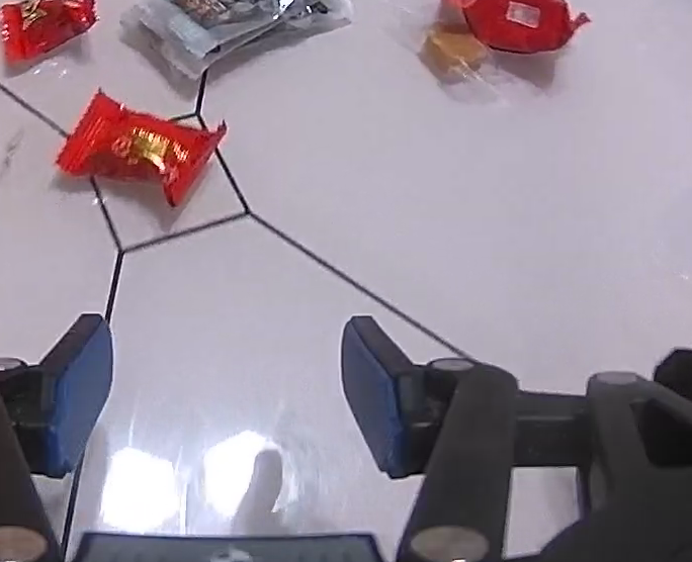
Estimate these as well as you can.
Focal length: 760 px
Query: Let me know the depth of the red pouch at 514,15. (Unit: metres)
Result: about 0.300 metres
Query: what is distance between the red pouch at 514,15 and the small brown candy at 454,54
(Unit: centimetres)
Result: about 3.4 centimetres
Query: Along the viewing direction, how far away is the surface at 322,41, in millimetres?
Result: about 297 millimetres
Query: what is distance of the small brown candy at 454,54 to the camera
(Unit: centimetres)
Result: about 29.5 centimetres
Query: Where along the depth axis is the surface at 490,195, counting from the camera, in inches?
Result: about 11.0 inches
